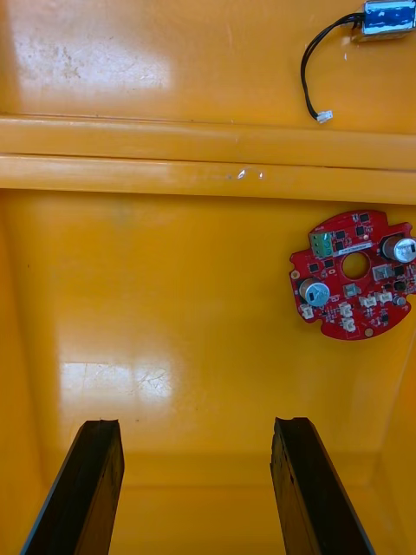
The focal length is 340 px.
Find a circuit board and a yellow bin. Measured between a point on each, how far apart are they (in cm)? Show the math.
Circuit board: at (380, 299), depth: about 23.6 cm
Yellow bin: at (152, 205), depth: about 22.3 cm
Gap across the image: about 16.9 cm
Depth gap = 23.6 - 22.3 = 1.3 cm
Distance = sqrt(gap across the image^2 + depth gap^2) = sqrt(16.9^2 + 1.3^2) = 16.9 cm
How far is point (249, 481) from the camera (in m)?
0.308
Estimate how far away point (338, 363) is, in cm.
26.8
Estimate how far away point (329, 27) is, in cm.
18.3
